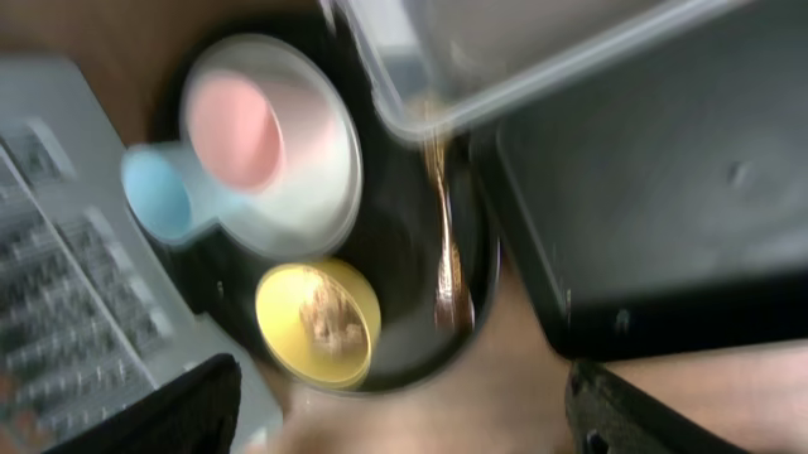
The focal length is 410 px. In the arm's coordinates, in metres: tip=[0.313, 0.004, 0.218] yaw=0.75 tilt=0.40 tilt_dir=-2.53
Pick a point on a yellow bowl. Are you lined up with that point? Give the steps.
Yellow bowl: pixel (337, 372)
Where the gripper would land: (525, 168)
Error right in the image ≈ -0.145 m
Error up in the image ≈ -0.208 m
Image right, in the arm's axes = (cos(yaw), sin(yaw)) = (cos(0.75), sin(0.75)) = (0.732, 0.682)
Image up, in the arm's axes = (-sin(yaw), cos(yaw)) = (-0.682, 0.732)
Move = error right × image right + error up × image up = -0.145 × (0.732, 0.682) + (-0.208) × (-0.682, 0.732) = (0.036, -0.251) m
Target = tip + move = (0.313, 0.004) + (0.036, -0.251) = (0.349, -0.247) m
Length of the move = √(0.036² + (-0.251)²) = 0.254 m
Lined up (within 0.02 m)? 0.254 ≥ 0.02, so no
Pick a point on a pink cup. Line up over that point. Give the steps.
Pink cup: pixel (261, 128)
Where the gripper would land: (525, 168)
Error right in the image ≈ -0.164 m
Error up in the image ≈ 0.027 m
Image right, in the arm's axes = (cos(yaw), sin(yaw)) = (cos(0.75), sin(0.75)) = (0.732, 0.682)
Image up, in the arm's axes = (-sin(yaw), cos(yaw)) = (-0.682, 0.732)
Move = error right × image right + error up × image up = -0.164 × (0.732, 0.682) + 0.027 × (-0.682, 0.732) = (-0.138, -0.092) m
Target = tip + move = (0.313, 0.004) + (-0.138, -0.092) = (0.175, -0.088) m
Length of the move = √((-0.138)² + (-0.092)²) = 0.166 m
Lined up before the move (within 0.02 m)? 0.166 ≥ 0.02, so no
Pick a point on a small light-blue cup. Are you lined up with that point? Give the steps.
Small light-blue cup: pixel (178, 197)
Where the gripper would land: (525, 168)
Error right in the image ≈ -0.249 m
Error up in the image ≈ -0.031 m
Image right, in the arm's axes = (cos(yaw), sin(yaw)) = (cos(0.75), sin(0.75)) = (0.732, 0.682)
Image up, in the arm's axes = (-sin(yaw), cos(yaw)) = (-0.682, 0.732)
Move = error right × image right + error up × image up = -0.249 × (0.732, 0.682) + (-0.031) × (-0.682, 0.732) = (-0.161, -0.193) m
Target = tip + move = (0.313, 0.004) + (-0.161, -0.193) = (0.152, -0.189) m
Length of the move = √((-0.161)² + (-0.193)²) = 0.251 m
Lined up (within 0.02 m)? 0.251 ≥ 0.02, so no
